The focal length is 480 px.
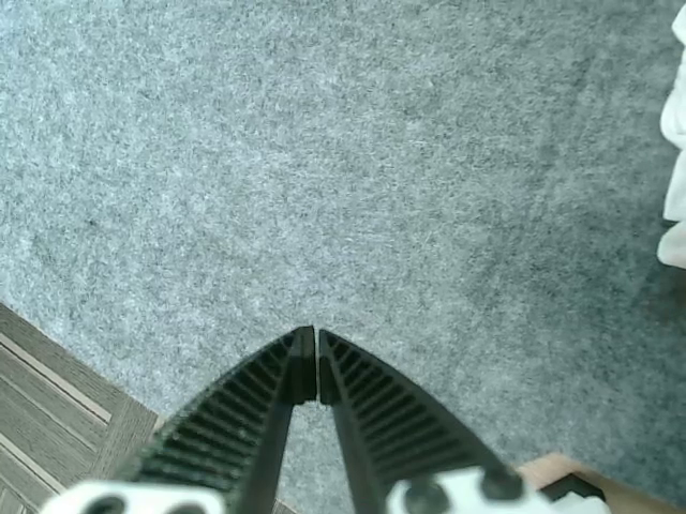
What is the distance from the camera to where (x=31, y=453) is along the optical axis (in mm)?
1203

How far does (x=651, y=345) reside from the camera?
0.623ft

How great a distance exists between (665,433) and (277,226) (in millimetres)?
189

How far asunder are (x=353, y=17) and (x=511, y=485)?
0.222 m

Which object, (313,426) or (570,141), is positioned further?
(313,426)

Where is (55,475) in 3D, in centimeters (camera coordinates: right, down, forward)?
(-69.7, 53.0, 117.7)

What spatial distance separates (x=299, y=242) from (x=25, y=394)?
1.288 metres

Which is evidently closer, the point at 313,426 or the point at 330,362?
the point at 330,362

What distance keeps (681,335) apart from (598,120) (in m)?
0.091

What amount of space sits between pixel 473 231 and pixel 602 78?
8.0 cm

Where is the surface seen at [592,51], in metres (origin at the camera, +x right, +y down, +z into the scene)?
(0.103, -0.085, 0.200)

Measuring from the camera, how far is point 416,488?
0.075 metres

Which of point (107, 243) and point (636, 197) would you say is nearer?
point (636, 197)

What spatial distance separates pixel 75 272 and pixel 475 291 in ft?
0.765

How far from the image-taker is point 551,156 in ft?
0.669

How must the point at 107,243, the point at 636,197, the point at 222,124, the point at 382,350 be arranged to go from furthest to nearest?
the point at 107,243 → the point at 222,124 → the point at 382,350 → the point at 636,197

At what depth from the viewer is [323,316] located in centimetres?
23.8

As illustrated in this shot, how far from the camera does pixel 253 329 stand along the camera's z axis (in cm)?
25.1

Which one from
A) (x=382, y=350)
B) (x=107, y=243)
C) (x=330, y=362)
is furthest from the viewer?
(x=107, y=243)

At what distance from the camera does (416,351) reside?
0.222 metres

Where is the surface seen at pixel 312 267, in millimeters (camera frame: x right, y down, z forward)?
(-14, 4, 240)

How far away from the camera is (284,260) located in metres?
0.246

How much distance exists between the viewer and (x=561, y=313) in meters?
0.200
